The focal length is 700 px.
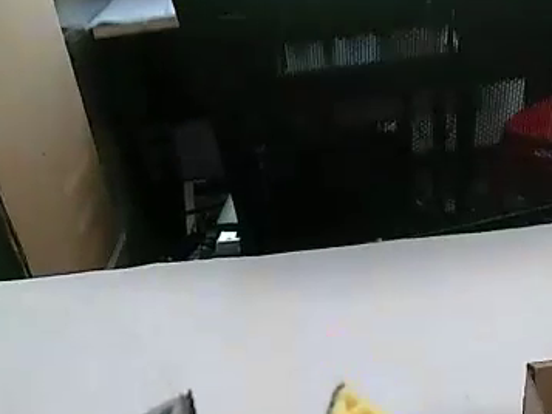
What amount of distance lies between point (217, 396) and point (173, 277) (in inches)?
6.50

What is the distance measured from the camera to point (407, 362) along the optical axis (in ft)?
1.43

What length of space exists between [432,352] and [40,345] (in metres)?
0.29

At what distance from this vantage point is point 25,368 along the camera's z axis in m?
0.49

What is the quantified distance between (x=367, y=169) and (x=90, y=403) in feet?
1.72

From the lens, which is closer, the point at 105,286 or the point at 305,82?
the point at 105,286

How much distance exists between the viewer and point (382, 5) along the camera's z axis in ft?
2.51

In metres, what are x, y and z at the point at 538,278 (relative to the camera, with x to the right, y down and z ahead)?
(0.185, 0.051, 0.499)

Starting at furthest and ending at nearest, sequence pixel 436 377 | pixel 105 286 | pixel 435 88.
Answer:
pixel 435 88
pixel 105 286
pixel 436 377

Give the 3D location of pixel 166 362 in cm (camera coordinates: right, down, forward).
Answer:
(-7.6, 10.7, 47.3)

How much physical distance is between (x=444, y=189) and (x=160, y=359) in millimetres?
514

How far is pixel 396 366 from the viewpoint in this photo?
1.427 ft

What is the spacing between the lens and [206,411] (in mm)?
422

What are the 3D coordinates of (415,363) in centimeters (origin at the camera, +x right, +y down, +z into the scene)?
(8.7, 9.8, 43.4)

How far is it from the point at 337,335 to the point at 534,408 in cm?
15.4

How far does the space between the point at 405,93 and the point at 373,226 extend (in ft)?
0.61

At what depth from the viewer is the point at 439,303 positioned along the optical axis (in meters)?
0.49

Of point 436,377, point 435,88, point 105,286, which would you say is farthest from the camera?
point 435,88

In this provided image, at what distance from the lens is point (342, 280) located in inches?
21.09

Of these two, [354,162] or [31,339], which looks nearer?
[31,339]

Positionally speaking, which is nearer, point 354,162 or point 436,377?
point 436,377

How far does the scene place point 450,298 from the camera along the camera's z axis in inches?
19.35

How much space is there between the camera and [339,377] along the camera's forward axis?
433 mm
